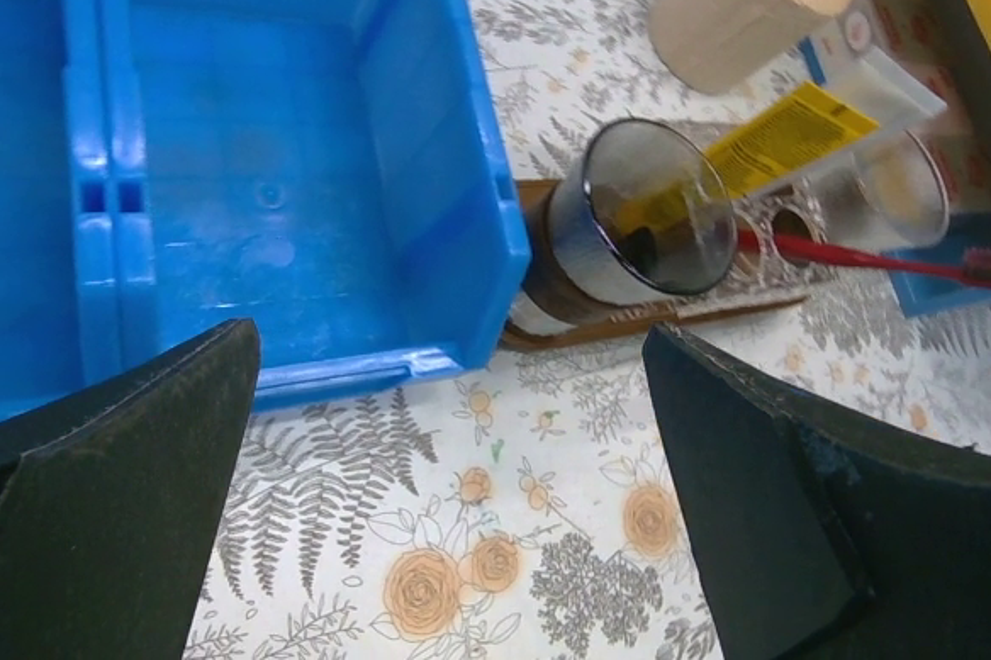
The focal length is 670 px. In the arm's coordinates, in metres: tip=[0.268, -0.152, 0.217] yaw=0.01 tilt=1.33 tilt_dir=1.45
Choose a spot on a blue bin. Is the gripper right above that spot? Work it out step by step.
Blue bin: at (311, 184)
Going straight down, the gripper lands at: (265, 449)
Gap right in the image ≈ 0.005 m
Gap up in the image ≈ 0.140 m
Image right, in the arm's axes = (cos(yaw), sin(yaw)) = (cos(0.01), sin(0.01)) = (1.000, 0.010)
Image up, in the arm's axes = (-sin(yaw), cos(yaw)) = (-0.010, 1.000)
Move = gap right * image right + gap up * image up = 0.005 * (1.000, 0.010) + 0.140 * (-0.010, 1.000) = (0.004, 0.140) m
New position = tip + move = (0.268, -0.152) + (0.004, 0.140) = (0.272, -0.012) m
Length of the move = sqrt(0.004^2 + 0.140^2) = 0.140 m
Lined up (within 0.02 m)? 0.140 >= 0.02, so no
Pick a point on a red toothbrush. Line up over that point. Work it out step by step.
Red toothbrush: at (986, 268)
Going straight down, the gripper lands at: (265, 449)
Gap right in the image ≈ 0.282 m
Gap up in the image ≈ 0.077 m
Image right, in the arm's axes = (cos(yaw), sin(yaw)) = (cos(0.01), sin(0.01)) = (1.000, 0.010)
Image up, in the arm's axes = (-sin(yaw), cos(yaw)) = (-0.010, 1.000)
Move = gap right * image right + gap up * image up = 0.282 * (1.000, 0.010) + 0.077 * (-0.010, 1.000) = (0.281, 0.080) m
New position = tip + move = (0.268, -0.152) + (0.281, 0.080) = (0.549, -0.072) m
Length of the move = sqrt(0.281^2 + 0.080^2) = 0.292 m
Lined up before the move (within 0.02 m)? 0.292 >= 0.02, so no
